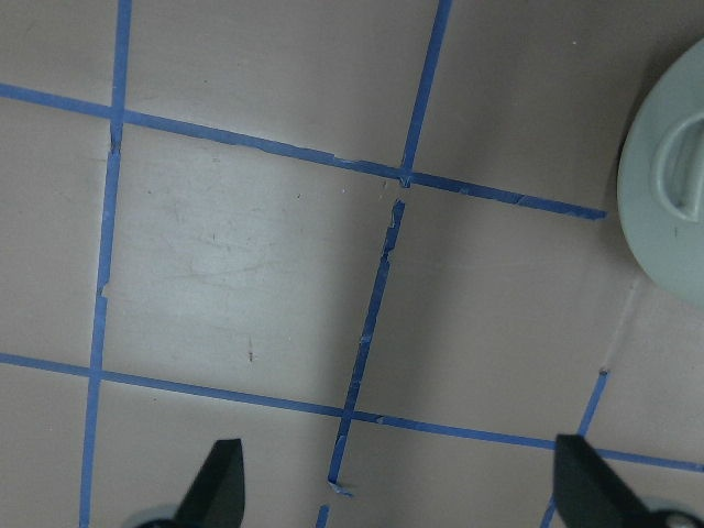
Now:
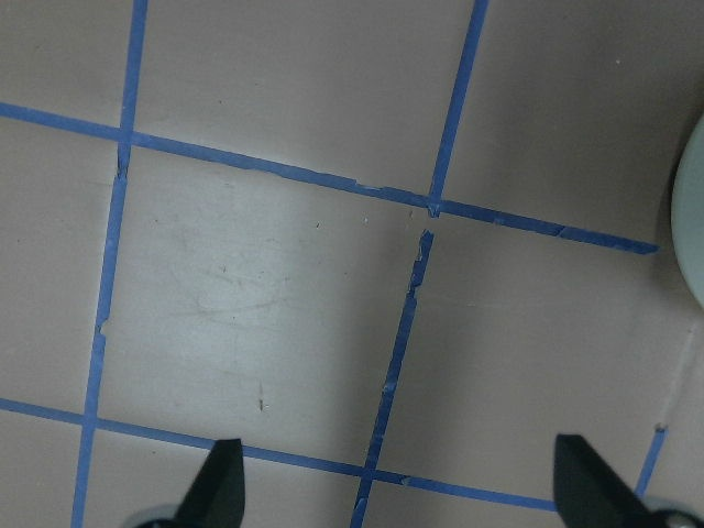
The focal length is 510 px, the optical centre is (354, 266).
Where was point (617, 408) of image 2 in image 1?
[566, 355]
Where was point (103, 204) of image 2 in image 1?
[99, 177]
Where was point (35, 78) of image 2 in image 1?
[28, 58]
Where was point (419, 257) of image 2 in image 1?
[392, 224]
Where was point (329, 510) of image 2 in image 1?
[313, 446]
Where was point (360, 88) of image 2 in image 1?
[336, 68]
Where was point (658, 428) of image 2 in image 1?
[602, 371]
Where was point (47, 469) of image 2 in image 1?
[59, 416]
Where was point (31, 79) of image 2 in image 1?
[24, 59]
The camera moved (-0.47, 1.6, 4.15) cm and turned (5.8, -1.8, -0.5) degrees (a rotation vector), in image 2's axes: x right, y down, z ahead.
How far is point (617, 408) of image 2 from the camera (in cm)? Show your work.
Same point in image 1: (566, 355)
Lens distortion: small
With the camera's turn undone = (566, 355) rotated by (-5.8, 1.8, 0.5) degrees = (589, 413)
Shift in x = 589 - 617 = -28 px
Pixels from centre = 589 - 354 = 235 px
Depth = (focal length * move right - pixels from centre * move ahead) / shift = (510 * (-0.47) - 235 * 4.15) / (-28) = (-239.7 - 975.25) / (-28) = -1214.95 / (-28) = 43.4 cm
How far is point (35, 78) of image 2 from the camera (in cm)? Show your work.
Same point in image 1: (28, 58)
Lens distortion: small
With the camera's turn undone = (28, 58) rotated by (-5.8, 1.8, 0.5) degrees = (62, 117)
Shift in y = 117 - 78 = 39 px
Pixels from centre = 117 - 266 = -149 px
Depth = (focal length * move down - pixels from centre * move ahead) / shift = (510 * 1.6 - (-149) * 4.15) / 39 = (816 - (-618.35)) / 39 = 1434.35 / 39 = 36.8 cm
